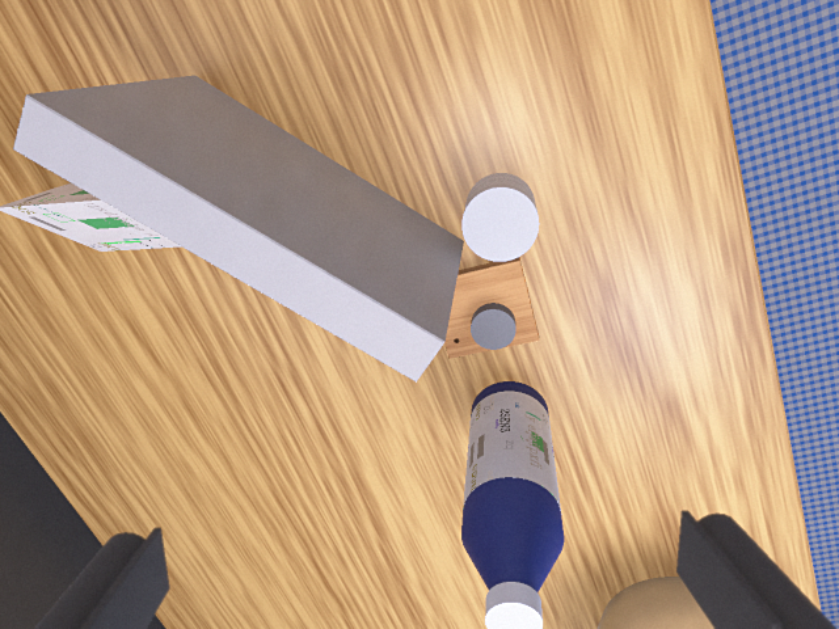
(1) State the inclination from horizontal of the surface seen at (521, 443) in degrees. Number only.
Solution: 90
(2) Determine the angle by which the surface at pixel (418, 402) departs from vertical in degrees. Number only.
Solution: 90
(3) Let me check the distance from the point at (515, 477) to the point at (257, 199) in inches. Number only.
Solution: 9
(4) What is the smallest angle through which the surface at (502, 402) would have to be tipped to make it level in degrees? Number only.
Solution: 90
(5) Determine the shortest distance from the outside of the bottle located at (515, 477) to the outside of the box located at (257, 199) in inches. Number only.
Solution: 4
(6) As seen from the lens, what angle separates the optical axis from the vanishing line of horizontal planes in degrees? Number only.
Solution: 64
